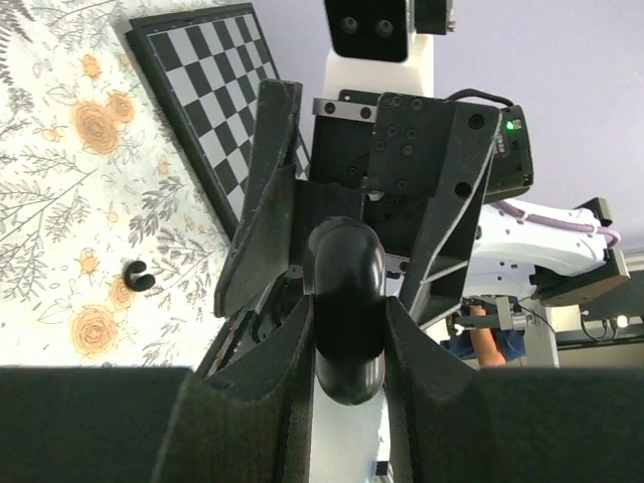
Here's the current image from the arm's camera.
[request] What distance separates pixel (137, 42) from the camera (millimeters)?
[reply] 435 mm
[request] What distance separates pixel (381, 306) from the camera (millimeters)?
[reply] 135 mm
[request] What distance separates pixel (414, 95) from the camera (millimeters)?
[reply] 209 mm
